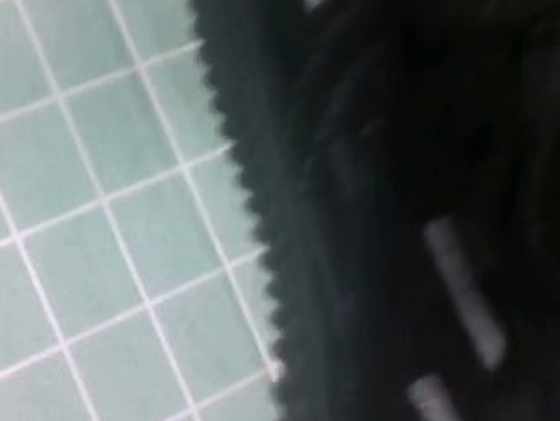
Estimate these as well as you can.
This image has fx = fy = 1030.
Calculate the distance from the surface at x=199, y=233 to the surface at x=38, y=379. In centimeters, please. roughly 9.3 cm
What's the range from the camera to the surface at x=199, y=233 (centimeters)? Depth: 45.4 cm.
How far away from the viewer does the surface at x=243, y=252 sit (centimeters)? Somewhere near 46.1 cm.
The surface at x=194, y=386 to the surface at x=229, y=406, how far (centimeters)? I'd say 1.8 cm.
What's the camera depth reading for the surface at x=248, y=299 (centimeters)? Close to 45.8 cm.
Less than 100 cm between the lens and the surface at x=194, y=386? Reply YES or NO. YES
